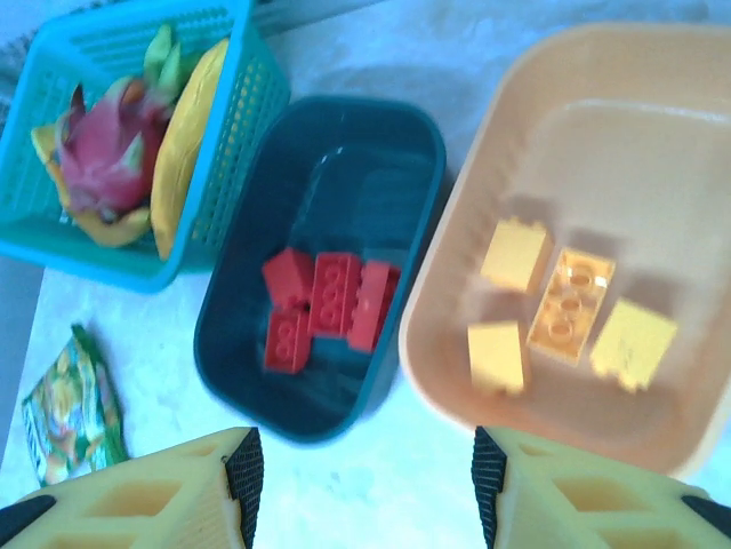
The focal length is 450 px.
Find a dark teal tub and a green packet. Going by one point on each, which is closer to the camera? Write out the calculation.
Dark teal tub: pixel (343, 160), depth ≈ 39.9 cm
Green packet: pixel (63, 418), depth ≈ 48.5 cm
Depths: 39.9 < 48.5
Closer to the camera: dark teal tub
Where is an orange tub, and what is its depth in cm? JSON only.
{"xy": [640, 137], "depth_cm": 28.9}
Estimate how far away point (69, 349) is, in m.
0.513
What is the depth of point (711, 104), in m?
0.265
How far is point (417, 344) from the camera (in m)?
0.283
